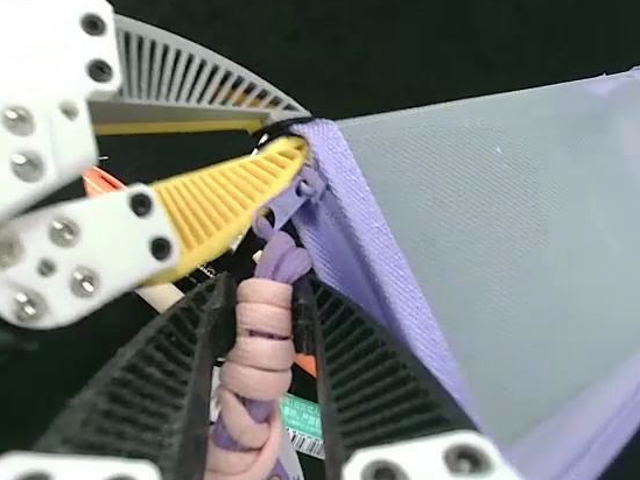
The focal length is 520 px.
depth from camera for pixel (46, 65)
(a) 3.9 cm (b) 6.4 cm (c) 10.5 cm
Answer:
(c)
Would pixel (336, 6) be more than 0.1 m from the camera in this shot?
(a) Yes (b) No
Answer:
(a)
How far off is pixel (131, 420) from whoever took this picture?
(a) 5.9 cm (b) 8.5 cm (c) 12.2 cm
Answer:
(b)
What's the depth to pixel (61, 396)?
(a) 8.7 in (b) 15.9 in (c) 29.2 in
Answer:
(a)
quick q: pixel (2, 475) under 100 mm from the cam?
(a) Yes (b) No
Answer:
(a)
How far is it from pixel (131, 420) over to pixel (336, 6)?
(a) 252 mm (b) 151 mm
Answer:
(a)
